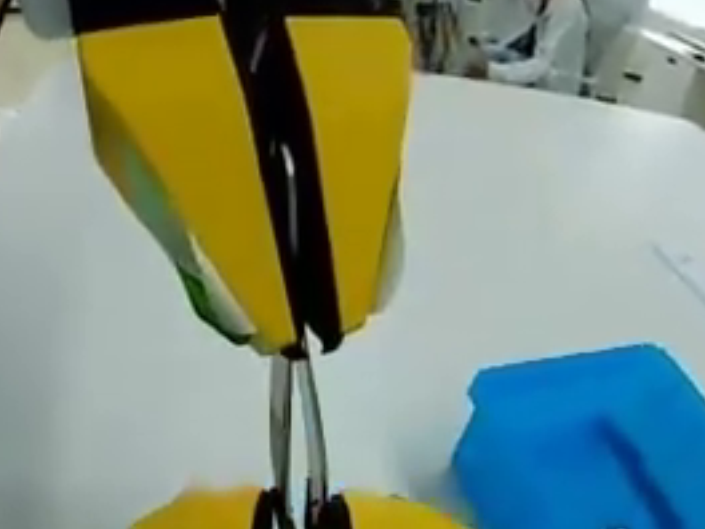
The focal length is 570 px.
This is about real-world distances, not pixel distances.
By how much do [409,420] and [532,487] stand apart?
0.09 meters

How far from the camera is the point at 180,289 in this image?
309mm

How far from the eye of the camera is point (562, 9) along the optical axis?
6.739ft

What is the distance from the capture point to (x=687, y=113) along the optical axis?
8.888 feet

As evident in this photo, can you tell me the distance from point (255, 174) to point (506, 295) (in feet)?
1.05

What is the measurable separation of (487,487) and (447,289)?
164 millimetres

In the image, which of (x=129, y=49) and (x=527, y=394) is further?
(x=527, y=394)

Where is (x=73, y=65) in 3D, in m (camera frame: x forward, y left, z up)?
(0.596, 0.337, 0.241)

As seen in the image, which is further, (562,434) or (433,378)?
(433,378)

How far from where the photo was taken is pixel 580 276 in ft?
1.34

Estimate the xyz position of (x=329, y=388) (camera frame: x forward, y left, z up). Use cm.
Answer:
(27.2, 1.1, -6.1)

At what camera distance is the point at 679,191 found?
2.066 feet

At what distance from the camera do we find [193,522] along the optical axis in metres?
0.09

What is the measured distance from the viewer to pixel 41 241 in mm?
316

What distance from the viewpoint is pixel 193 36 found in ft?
0.23

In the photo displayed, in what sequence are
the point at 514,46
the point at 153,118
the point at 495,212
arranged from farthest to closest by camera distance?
the point at 514,46 → the point at 495,212 → the point at 153,118

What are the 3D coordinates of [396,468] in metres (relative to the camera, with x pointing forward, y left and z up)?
(0.239, -0.020, -0.091)

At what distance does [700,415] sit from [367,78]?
24.6 centimetres

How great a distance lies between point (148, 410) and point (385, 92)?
0.671 ft

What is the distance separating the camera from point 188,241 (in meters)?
0.07

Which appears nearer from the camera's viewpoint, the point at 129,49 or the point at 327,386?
the point at 129,49

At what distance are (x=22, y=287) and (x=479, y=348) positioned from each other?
0.26m

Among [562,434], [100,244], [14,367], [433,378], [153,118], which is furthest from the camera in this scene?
[100,244]
